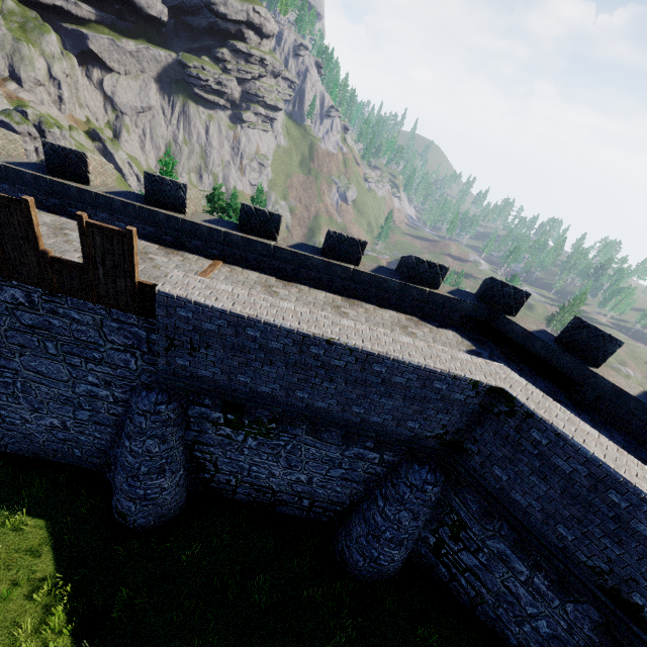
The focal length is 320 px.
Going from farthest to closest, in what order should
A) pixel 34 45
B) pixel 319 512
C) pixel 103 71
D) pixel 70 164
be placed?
1. pixel 103 71
2. pixel 34 45
3. pixel 319 512
4. pixel 70 164

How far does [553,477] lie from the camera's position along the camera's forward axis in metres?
7.11

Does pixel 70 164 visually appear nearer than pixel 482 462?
No

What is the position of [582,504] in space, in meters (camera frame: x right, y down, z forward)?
(5.44, 3.81, 6.79)

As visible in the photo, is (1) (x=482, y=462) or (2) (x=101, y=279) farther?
(1) (x=482, y=462)

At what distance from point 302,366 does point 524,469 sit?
18.7 feet

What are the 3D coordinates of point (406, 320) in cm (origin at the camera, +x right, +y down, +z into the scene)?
(283, -9, 1096)

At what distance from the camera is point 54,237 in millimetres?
9242

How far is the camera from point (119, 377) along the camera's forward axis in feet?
30.3

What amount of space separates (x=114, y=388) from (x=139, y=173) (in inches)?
2850

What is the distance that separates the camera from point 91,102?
65.2 m

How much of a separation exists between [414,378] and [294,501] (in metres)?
7.72

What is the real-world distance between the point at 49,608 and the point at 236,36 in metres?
95.7

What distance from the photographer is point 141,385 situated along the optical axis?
9352mm

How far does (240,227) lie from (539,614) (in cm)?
1372

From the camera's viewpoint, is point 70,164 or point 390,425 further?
point 70,164

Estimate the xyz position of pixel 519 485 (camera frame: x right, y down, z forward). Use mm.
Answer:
(4656, 3862, 7699)

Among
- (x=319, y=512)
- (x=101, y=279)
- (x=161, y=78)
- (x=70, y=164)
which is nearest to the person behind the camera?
(x=101, y=279)

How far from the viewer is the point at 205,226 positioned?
1020 cm

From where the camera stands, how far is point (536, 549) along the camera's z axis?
7812 millimetres

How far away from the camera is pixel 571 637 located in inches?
314

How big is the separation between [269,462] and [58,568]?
6561 millimetres

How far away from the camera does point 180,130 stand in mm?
74812
